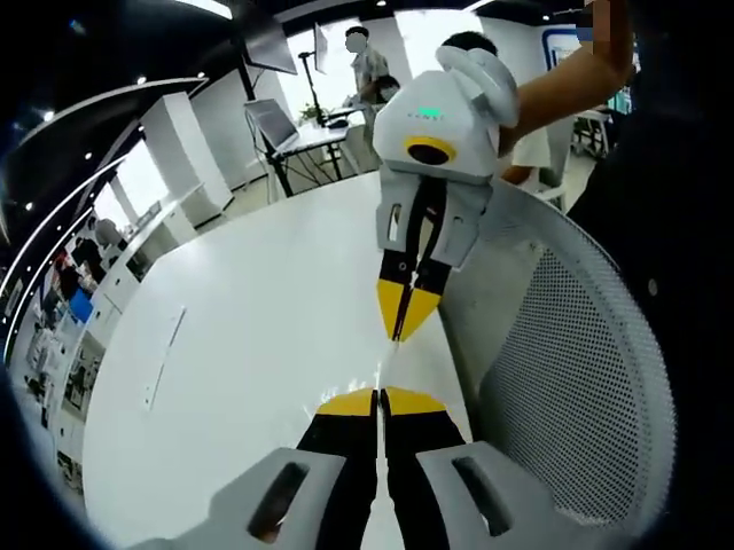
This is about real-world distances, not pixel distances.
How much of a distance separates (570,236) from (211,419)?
502mm

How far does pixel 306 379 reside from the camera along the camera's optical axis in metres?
0.290

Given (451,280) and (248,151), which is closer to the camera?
(451,280)

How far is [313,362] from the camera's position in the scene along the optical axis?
0.308 metres

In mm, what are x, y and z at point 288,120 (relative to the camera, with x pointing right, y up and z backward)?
(-403, 728, -923)

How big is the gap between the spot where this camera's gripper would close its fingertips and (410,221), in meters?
0.100

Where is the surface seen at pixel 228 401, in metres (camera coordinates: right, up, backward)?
(-0.218, -0.188, -0.282)

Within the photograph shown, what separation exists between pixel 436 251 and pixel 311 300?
0.277 m

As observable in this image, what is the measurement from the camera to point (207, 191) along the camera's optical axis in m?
3.306

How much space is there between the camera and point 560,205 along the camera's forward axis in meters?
0.815

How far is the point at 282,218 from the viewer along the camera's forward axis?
66.7cm

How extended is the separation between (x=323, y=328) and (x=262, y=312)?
14.1 cm

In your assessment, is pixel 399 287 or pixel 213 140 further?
pixel 213 140

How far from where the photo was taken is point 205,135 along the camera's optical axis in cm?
330.3

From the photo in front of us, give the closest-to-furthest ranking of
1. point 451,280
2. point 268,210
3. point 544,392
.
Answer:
point 544,392
point 451,280
point 268,210

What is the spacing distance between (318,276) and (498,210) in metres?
0.316

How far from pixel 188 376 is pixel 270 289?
24.6cm

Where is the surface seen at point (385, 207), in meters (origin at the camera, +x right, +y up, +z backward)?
(0.008, 0.047, -0.164)

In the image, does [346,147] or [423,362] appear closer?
[423,362]

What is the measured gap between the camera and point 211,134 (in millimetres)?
3326

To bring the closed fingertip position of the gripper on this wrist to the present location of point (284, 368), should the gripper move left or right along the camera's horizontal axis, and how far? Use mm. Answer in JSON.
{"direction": "left", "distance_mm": 123}

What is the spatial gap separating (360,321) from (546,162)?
85.8 cm

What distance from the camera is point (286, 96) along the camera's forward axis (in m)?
3.154

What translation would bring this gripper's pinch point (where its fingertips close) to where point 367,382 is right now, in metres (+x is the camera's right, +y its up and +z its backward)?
(-0.006, -0.076, -0.148)

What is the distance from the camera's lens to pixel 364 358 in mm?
297

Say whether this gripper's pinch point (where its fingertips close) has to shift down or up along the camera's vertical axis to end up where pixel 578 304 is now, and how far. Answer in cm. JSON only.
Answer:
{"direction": "up", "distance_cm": 2.6}

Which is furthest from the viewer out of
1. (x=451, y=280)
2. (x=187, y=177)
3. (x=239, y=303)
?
(x=187, y=177)
